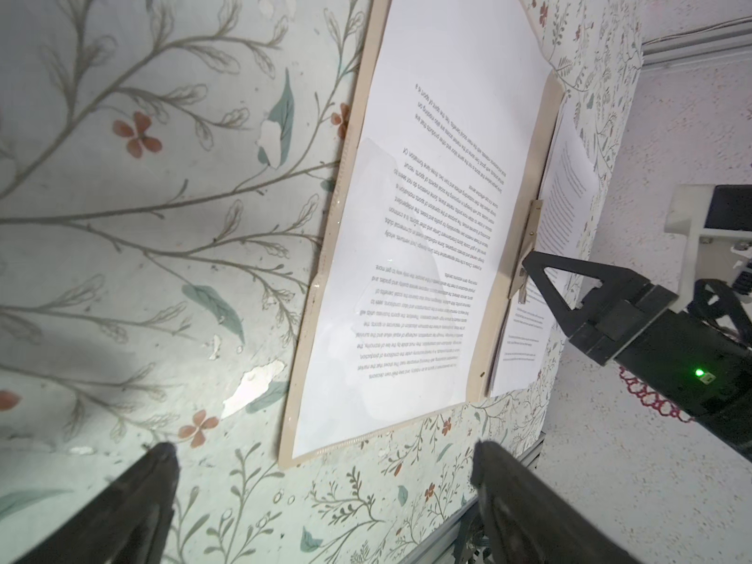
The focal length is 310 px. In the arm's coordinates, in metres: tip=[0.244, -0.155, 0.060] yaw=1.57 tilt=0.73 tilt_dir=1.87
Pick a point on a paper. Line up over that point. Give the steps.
Paper: at (461, 67)
Spot straight below the gripper: (239, 377)
Offset right in the picture ≈ 0.161 m
Offset up in the picture ≈ 0.143 m
Picture right, in the arm's axes = (cos(yaw), sin(yaw)) = (cos(1.57), sin(1.57)) = (0.001, 1.000)
Picture up, in the arm's axes = (-sin(yaw), cos(yaw)) = (-1.000, 0.001)
Move = offset right × picture right + offset up × picture up = 0.161 × (0.001, 1.000) + 0.143 × (-1.000, 0.001) = (-0.143, 0.161) m
Target = tip + move = (0.244, -0.155) + (-0.143, 0.161) = (0.101, 0.006) m
Length of the move = √((-0.143)² + 0.161²) = 0.215 m
Lined up before the move (within 0.02 m)? 0.215 ≥ 0.02, so no
